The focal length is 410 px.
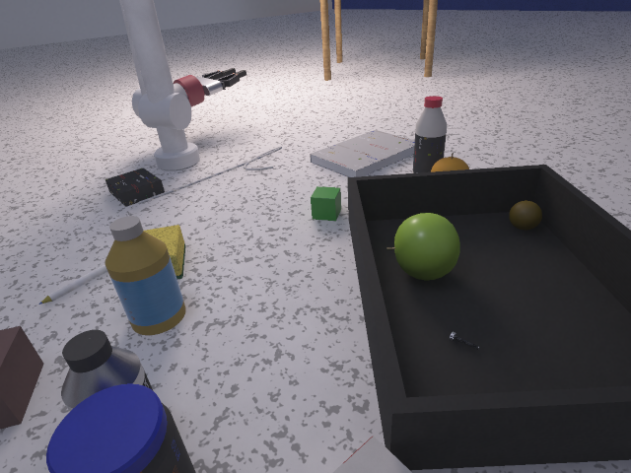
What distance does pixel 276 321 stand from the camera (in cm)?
47.3

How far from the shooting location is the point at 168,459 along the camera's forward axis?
0.849 feet

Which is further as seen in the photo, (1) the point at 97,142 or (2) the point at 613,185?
(1) the point at 97,142

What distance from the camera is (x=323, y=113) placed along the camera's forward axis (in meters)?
1.19

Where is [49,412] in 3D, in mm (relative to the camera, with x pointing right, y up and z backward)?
(-255, -169, -389)

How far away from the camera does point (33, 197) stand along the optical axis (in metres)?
0.82

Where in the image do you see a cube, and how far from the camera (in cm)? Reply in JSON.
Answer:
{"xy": [325, 203], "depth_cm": 64.6}

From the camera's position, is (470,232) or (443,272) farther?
(470,232)

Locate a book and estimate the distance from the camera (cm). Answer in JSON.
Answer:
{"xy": [364, 154], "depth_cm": 84.6}

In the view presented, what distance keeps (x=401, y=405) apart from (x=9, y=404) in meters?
0.35

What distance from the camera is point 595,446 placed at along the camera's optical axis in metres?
0.31

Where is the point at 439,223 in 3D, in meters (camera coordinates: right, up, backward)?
(0.145, 0.016, -0.474)

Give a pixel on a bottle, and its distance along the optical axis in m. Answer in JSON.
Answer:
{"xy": [144, 278], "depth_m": 0.428}

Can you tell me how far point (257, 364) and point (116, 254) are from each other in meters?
0.19

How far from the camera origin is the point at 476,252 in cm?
55.6

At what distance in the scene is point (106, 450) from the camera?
0.24 m

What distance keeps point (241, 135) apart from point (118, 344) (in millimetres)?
727

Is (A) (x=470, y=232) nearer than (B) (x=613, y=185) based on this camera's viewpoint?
Yes

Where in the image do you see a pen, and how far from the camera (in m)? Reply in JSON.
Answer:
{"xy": [74, 285], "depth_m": 0.546}

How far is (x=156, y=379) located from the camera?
1.356ft

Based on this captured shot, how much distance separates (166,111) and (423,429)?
0.76 meters
